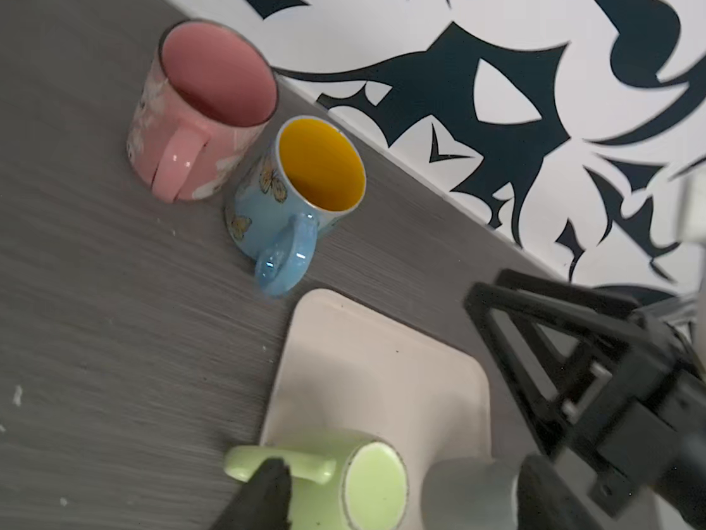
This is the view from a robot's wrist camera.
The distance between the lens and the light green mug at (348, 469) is 27.2 cm.
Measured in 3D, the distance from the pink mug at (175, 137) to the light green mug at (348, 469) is 23.1 cm.
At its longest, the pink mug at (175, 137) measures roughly 13.7 cm.
